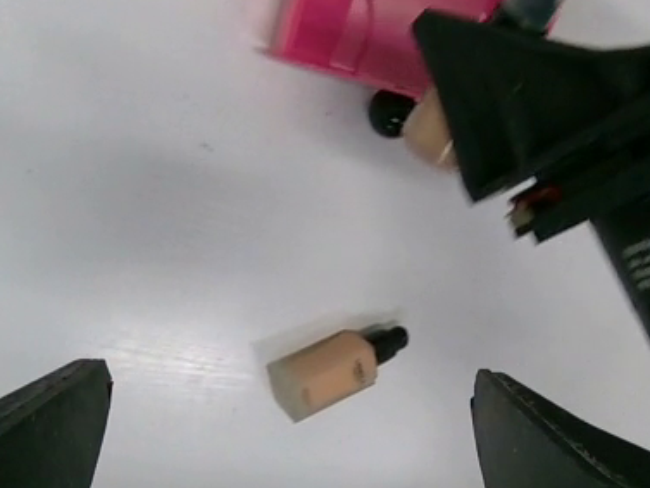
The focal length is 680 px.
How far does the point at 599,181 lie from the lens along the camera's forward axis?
0.763 feet

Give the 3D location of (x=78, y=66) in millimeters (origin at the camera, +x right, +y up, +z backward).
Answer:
(-122, 87, -340)

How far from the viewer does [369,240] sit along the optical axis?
0.46 meters

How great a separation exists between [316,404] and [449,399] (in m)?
0.15

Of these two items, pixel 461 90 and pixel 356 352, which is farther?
pixel 356 352

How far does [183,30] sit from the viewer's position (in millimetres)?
360

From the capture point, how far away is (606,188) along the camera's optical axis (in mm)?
229

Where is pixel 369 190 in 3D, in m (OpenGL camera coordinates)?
(0.029, 0.034, -0.448)

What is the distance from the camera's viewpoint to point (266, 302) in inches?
17.14

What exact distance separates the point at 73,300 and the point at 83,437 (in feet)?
0.84

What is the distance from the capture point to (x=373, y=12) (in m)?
0.40

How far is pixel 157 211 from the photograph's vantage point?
382 millimetres

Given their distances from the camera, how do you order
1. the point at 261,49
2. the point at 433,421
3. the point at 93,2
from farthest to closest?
the point at 433,421
the point at 261,49
the point at 93,2

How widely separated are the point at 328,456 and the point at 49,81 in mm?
324

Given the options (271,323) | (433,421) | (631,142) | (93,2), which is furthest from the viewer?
(433,421)

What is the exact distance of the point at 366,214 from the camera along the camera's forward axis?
0.45 meters

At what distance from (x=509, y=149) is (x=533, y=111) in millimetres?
15

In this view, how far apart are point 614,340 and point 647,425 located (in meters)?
0.15

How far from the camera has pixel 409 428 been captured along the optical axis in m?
0.54

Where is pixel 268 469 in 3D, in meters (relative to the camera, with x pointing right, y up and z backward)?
(-0.041, -0.164, -0.480)

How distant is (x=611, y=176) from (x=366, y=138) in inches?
8.73

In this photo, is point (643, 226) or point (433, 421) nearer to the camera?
point (643, 226)

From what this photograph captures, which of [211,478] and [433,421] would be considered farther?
[433,421]
